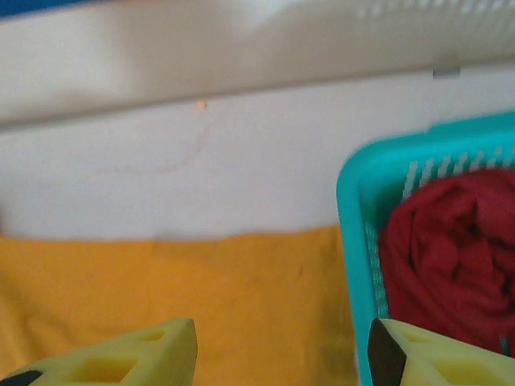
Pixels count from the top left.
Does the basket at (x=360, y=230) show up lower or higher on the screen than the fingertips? higher
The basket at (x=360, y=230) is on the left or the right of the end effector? right
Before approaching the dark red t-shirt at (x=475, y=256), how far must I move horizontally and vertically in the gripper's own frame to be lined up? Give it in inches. right by 5.1 in, then down by 2.3 in
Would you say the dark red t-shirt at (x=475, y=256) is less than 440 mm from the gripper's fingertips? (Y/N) Y
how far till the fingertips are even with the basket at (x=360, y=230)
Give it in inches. ~4.5 in
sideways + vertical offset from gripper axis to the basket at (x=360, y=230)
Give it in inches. right by 1.9 in, then down by 1.3 in
